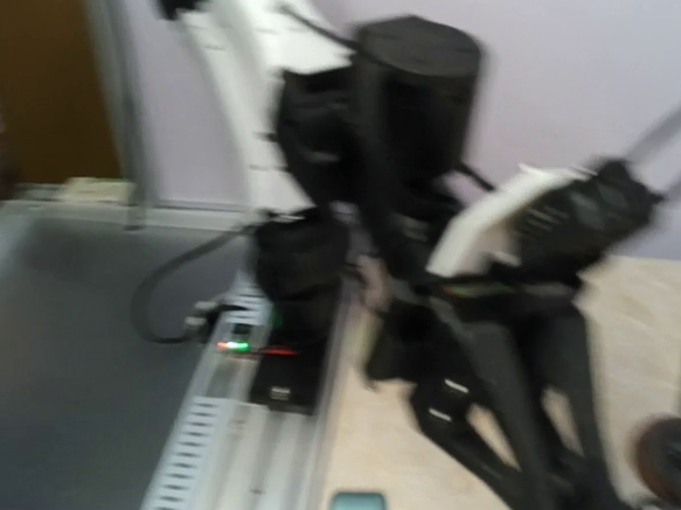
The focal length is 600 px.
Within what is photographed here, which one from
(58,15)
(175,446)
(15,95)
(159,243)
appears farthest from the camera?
(15,95)

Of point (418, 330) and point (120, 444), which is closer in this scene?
point (418, 330)

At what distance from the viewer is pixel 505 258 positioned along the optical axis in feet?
0.78

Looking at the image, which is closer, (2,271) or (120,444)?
(120,444)

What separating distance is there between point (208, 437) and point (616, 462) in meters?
0.35

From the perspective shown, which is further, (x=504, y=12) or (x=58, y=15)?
(x=58, y=15)

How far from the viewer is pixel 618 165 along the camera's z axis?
0.598ft

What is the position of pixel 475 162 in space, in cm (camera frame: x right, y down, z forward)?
(16.2, -11.0, 69.7)

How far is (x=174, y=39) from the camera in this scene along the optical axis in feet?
2.13

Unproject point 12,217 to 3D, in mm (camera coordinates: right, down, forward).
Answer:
(-460, -51, 774)

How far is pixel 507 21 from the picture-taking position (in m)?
0.59

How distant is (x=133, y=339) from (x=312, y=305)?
0.20 m

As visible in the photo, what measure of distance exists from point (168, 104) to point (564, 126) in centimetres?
47.2

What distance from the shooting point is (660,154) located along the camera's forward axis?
646 millimetres

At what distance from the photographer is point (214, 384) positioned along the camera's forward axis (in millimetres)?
542

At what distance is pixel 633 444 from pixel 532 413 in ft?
1.07

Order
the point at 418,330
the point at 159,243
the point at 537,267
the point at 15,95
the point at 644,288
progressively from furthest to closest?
1. the point at 15,95
2. the point at 159,243
3. the point at 644,288
4. the point at 418,330
5. the point at 537,267

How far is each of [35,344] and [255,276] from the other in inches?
10.45

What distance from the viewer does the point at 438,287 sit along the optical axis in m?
0.24

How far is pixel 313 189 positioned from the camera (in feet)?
1.08

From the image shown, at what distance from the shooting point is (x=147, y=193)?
2.522 feet

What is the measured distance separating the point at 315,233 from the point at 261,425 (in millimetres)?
173

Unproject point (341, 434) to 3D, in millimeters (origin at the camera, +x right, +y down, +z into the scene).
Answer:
(1, 153, 498)
